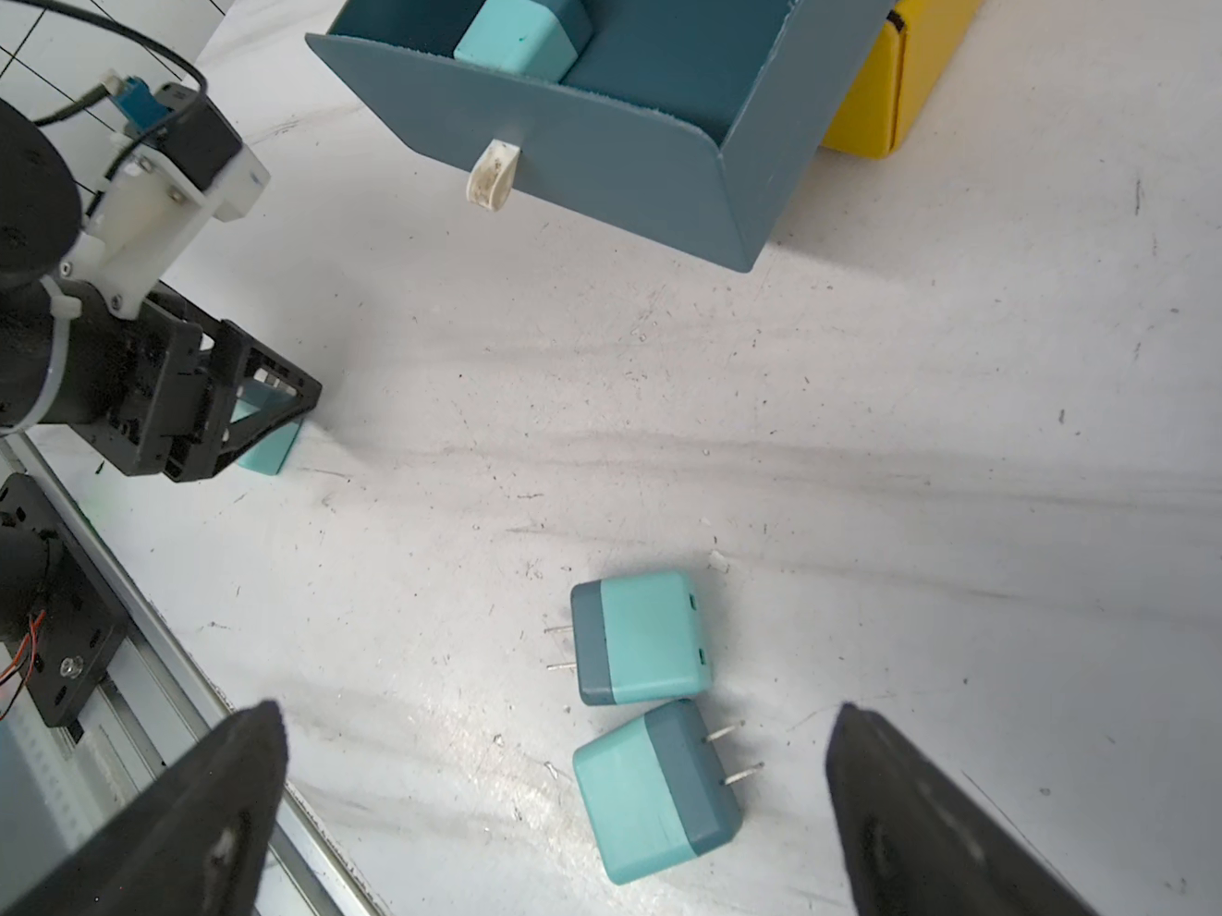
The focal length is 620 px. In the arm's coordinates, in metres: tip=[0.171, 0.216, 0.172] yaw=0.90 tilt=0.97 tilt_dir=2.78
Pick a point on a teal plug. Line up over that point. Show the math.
Teal plug: at (655, 785)
Spot straight below the gripper: (735, 725)
Error right in the picture ≈ -0.024 m
Error up in the picture ≈ -0.016 m
Picture right, in the arm's axes = (cos(yaw), sin(yaw)) = (cos(0.90), sin(0.90)) = (0.622, 0.783)
Picture up, in the arm's axes = (-sin(yaw), cos(yaw)) = (-0.783, 0.622)
Move = error right * picture right + error up * picture up = -0.024 * (0.622, 0.783) + (-0.016) * (-0.783, 0.622) = (-0.002, -0.029) m
New position = tip + move = (0.171, 0.216) + (-0.002, -0.029) = (0.169, 0.187) m
Length of the move = sqrt((-0.002)^2 + (-0.029)^2) = 0.029 m
Lined up before the move (within 0.02 m)? 0.029 >= 0.02, so no
